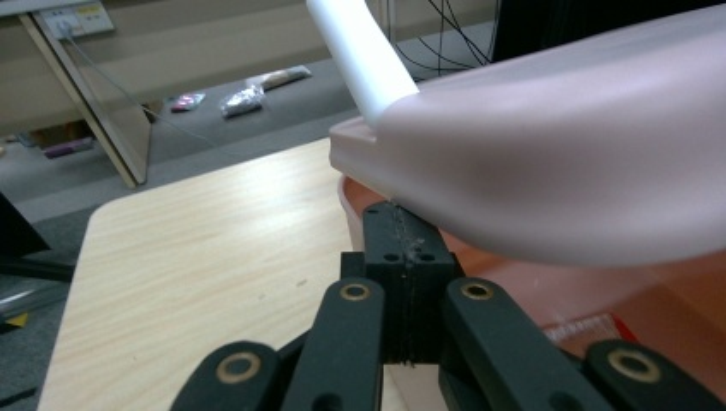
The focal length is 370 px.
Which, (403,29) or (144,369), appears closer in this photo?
(144,369)

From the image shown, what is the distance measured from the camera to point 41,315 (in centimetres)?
110.9

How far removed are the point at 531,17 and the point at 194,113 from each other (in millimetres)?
1724

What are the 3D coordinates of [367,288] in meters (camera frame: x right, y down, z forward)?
(0.001, 0.016, 0.073)

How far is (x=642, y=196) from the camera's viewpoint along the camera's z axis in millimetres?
67

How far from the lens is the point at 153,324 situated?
11.27 inches

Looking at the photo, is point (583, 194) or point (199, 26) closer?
point (583, 194)

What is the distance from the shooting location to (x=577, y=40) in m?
1.258

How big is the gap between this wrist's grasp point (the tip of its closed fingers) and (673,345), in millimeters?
240

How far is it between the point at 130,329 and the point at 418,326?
0.287 meters

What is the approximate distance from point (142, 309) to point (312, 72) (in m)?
2.230

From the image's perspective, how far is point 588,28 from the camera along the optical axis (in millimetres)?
1216

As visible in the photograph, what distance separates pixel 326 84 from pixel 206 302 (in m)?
2.034

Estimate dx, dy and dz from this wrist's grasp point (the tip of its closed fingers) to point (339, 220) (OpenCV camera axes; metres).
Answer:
(-0.031, 0.006, 0.242)

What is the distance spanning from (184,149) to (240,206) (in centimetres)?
159.5

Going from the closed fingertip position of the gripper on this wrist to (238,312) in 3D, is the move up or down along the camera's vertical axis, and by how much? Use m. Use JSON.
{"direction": "down", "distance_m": 0.075}

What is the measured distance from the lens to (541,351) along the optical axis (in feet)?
0.183

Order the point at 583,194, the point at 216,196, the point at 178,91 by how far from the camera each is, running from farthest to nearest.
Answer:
the point at 178,91
the point at 216,196
the point at 583,194

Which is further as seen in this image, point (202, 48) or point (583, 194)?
point (202, 48)

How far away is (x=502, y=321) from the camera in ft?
0.207

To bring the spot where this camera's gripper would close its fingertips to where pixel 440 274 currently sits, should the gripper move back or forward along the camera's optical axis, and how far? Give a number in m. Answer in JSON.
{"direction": "back", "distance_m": 0.035}

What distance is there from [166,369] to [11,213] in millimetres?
1079

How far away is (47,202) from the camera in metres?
1.580

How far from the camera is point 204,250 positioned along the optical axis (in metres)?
0.341

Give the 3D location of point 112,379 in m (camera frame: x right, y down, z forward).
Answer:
(-0.174, 0.120, 0.255)

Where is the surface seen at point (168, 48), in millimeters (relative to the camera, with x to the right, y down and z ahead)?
(-709, -575, 1348)

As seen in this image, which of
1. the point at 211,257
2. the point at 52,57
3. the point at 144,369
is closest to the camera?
the point at 144,369
